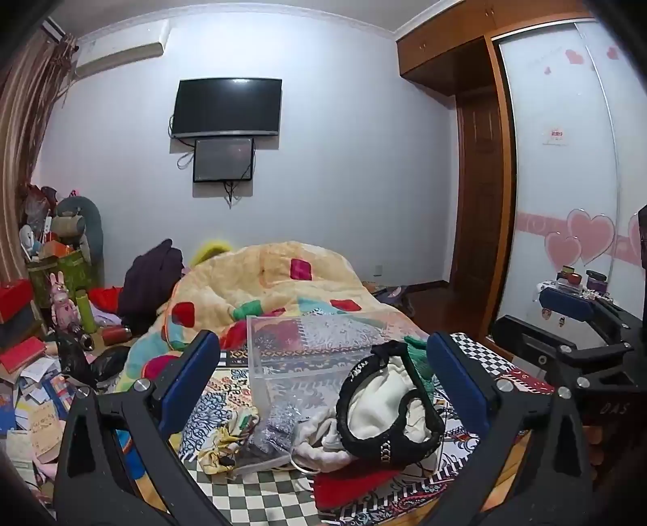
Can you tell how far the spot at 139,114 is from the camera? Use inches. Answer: 44.9 inches.
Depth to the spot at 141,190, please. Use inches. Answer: 51.3 inches.
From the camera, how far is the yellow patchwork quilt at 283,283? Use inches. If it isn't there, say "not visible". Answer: 33.4 inches.
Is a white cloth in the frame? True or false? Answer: True.
